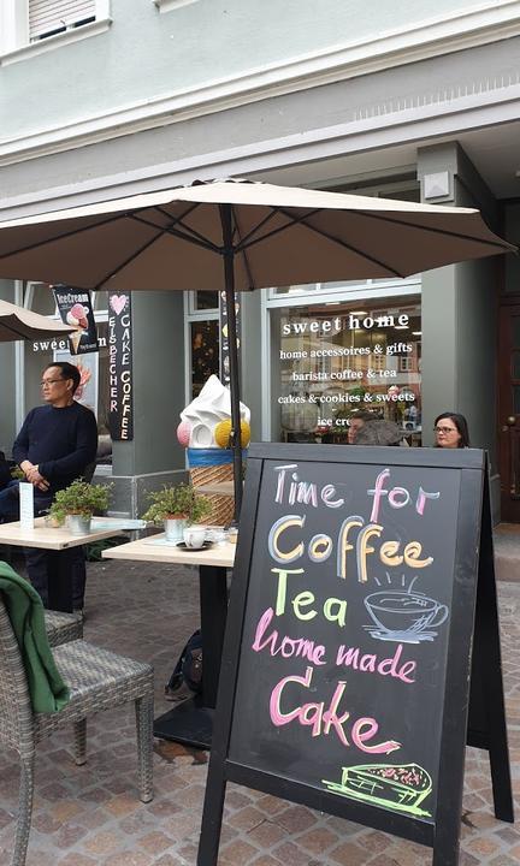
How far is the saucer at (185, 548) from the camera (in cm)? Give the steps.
Opposite edges: (176, 546), (212, 546)
Actual size: about 17.0 cm
Size in pixels = 212 - 176 = 36 px
Focal length: about 690 px
Depth = focal length * actual size / size in pixels = 690 * 17.0 / 36 = 325.8 cm
